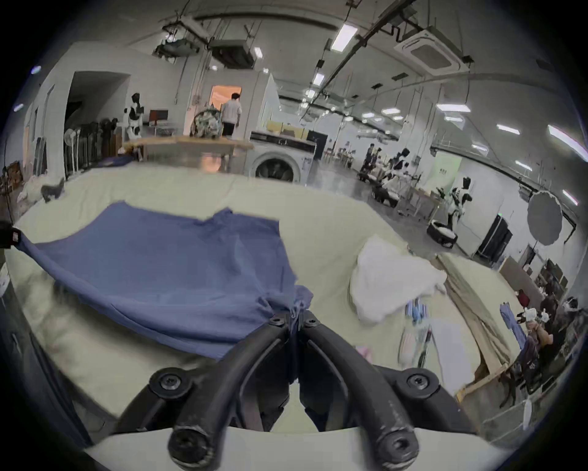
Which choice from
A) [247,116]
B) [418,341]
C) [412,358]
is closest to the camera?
[412,358]

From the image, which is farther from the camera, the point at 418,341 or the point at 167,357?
the point at 418,341

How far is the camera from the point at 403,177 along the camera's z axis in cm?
359.0

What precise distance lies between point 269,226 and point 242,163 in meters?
1.198

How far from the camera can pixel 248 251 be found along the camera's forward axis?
0.413m

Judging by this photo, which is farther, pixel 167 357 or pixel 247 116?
pixel 247 116

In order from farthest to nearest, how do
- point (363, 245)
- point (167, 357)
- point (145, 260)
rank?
point (363, 245)
point (145, 260)
point (167, 357)

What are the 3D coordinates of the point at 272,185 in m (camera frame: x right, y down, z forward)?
(-0.115, -0.273, 0.919)

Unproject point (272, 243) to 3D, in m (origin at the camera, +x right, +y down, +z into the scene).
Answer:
(-0.059, 0.020, 0.469)

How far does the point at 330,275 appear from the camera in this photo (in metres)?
0.428

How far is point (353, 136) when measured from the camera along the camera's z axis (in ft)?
21.782

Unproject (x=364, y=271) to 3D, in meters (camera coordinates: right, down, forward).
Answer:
(0.193, 0.098, 0.442)

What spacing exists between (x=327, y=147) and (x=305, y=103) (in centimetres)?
227.4

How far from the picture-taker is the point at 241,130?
5295 mm

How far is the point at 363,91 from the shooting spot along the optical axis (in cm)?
570.9

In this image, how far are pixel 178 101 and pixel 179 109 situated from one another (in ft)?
1.017

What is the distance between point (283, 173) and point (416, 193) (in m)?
4.032

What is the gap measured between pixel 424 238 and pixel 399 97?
20.538ft

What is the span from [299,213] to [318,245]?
0.667ft

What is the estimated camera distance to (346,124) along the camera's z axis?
6.432 m

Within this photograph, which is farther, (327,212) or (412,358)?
(327,212)

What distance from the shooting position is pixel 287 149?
4.527 ft

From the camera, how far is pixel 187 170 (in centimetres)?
86.4
